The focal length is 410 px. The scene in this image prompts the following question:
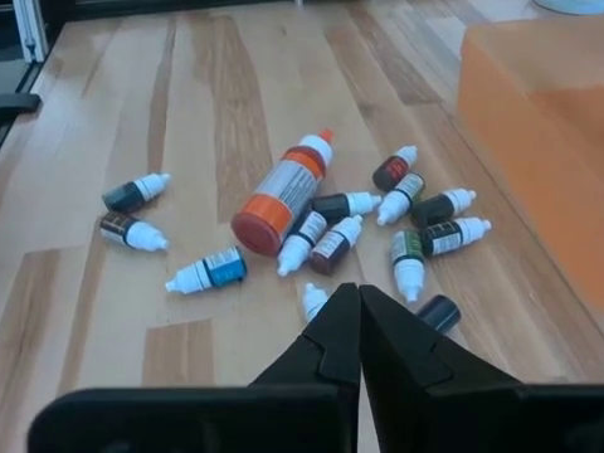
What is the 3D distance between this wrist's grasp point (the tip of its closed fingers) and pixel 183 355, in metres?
0.153

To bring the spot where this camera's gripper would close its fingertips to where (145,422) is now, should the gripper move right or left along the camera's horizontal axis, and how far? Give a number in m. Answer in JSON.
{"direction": "left", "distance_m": 0.029}

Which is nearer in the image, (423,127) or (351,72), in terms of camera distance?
(423,127)

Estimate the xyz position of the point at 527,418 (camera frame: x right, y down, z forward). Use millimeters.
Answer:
(20, 17, 35)

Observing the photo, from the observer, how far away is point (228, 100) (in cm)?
40.2

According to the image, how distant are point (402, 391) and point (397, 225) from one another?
0.731ft

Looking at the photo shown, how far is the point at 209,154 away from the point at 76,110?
0.160 meters

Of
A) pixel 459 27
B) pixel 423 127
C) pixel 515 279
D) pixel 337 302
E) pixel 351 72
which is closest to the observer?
pixel 337 302

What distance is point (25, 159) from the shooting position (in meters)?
0.353

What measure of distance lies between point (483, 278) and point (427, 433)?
217 mm

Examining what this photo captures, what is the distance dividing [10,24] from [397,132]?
52.9cm

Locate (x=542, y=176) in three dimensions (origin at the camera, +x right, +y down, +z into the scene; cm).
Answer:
(16.4, -3.4, 27.0)

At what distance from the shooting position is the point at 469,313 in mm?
235

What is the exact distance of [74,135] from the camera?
14.69 inches

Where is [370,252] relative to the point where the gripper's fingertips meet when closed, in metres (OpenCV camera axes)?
(0.031, -0.002, 0.160)

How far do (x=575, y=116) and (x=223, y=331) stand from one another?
0.356 meters

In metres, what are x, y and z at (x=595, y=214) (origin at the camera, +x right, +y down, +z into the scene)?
(0.172, -0.007, 0.231)

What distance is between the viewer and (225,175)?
0.327 m

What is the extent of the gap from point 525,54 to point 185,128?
1.041 feet

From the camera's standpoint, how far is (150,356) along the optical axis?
0.229 m

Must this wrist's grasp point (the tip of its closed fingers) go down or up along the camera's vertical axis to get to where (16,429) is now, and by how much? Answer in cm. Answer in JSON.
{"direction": "down", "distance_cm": 8.2}

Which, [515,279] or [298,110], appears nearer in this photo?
[515,279]

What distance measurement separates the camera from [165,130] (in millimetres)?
372

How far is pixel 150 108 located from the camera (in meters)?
0.397

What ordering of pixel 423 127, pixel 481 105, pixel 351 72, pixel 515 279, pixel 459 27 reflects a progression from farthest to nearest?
pixel 459 27 → pixel 351 72 → pixel 423 127 → pixel 481 105 → pixel 515 279

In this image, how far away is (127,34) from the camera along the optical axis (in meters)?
0.515
